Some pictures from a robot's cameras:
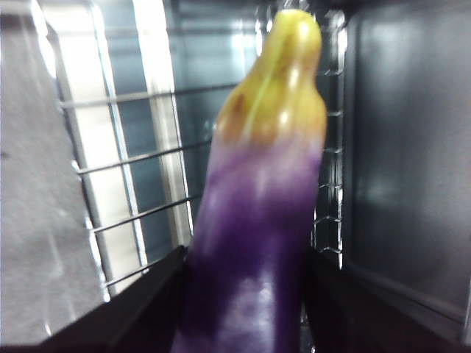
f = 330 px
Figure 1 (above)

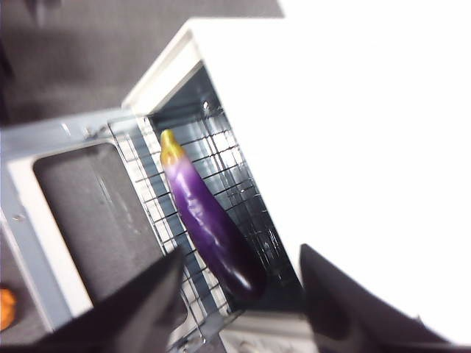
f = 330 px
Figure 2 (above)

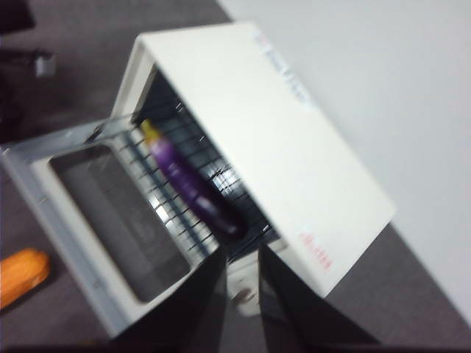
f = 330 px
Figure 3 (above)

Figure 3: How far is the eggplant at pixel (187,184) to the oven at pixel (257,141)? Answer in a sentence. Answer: The eggplant at pixel (187,184) and the oven at pixel (257,141) are 11 cm apart.
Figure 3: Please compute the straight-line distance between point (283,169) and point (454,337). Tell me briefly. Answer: Straight-line distance, point (283,169) to point (454,337): 63 cm.
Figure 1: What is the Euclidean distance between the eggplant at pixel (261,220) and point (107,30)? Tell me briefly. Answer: Straight-line distance, the eggplant at pixel (261,220) to point (107,30): 15 cm.
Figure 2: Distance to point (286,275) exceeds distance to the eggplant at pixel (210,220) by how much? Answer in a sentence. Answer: The additional distance from the camera to point (286,275), beyond the eggplant at pixel (210,220), is 7 cm.
